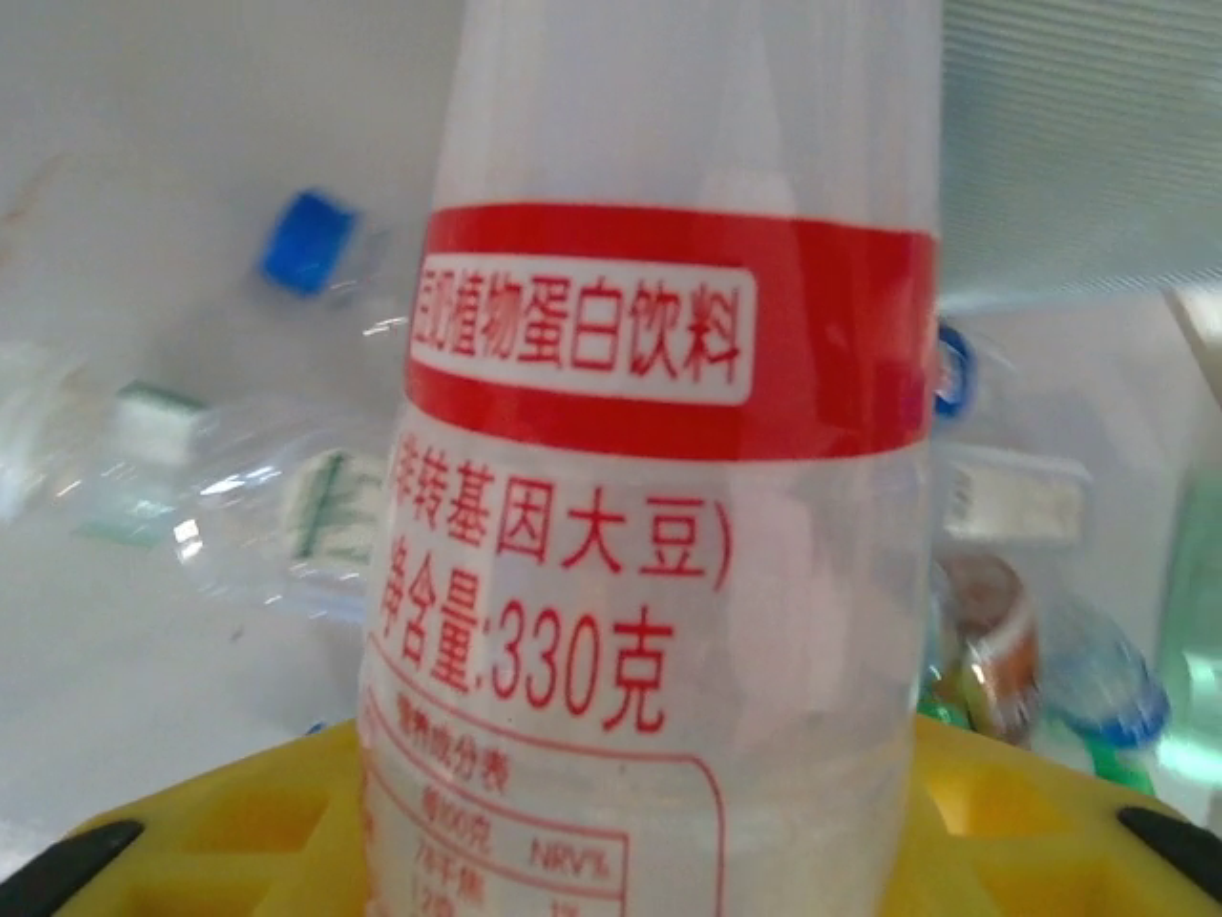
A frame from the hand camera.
### need width of the red label
1.8 cm

### What's the camera depth reading for the red label?
5.6 cm

### how long is the thing, the red label
4.6 cm

